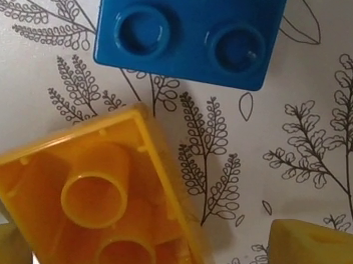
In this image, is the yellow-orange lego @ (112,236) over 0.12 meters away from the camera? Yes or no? no
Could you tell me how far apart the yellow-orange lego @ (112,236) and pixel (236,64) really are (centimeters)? 4.1 centimeters
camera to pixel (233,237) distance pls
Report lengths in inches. 4.3 inches
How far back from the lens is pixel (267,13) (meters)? 0.069 meters
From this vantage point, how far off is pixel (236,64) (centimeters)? 7.2 centimeters
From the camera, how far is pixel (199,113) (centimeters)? 9.4 centimeters
